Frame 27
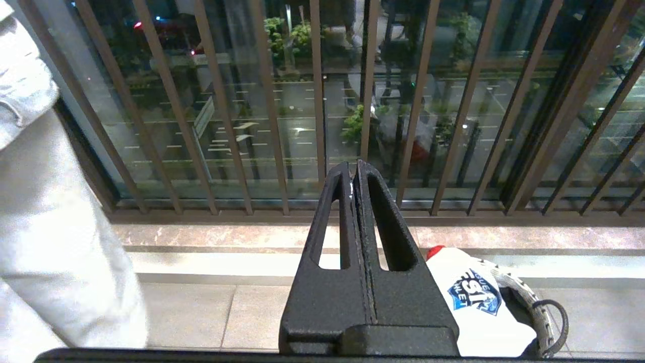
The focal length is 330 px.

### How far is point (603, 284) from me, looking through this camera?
The depth is 121.7 cm.

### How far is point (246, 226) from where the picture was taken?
About 124.1 cm from the camera.

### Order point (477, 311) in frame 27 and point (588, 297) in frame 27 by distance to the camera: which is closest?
Going with point (477, 311) in frame 27.

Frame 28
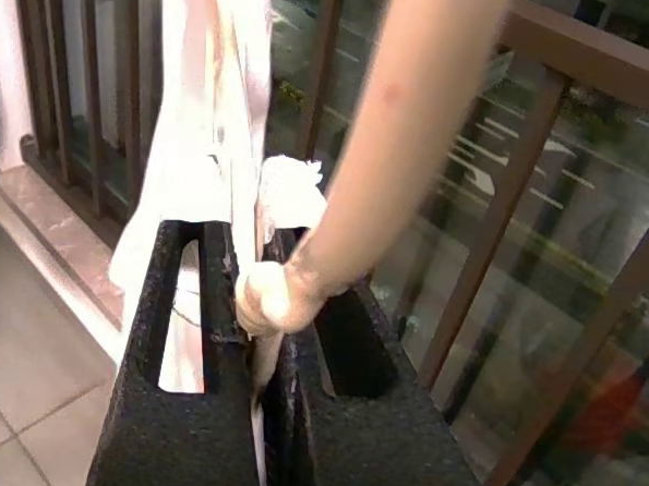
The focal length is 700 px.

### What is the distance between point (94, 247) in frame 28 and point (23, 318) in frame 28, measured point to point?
approx 25.4 cm

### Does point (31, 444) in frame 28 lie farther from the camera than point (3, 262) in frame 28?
no

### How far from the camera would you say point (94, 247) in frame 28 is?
150.6 cm or so.

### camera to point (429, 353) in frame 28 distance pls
Depth: 96.3 cm.

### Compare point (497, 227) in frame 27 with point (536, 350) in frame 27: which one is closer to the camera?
Point (536, 350) in frame 27 sits closer.

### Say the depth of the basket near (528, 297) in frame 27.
About 83.0 cm from the camera.

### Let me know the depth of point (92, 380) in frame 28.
Maybe 146.8 cm.

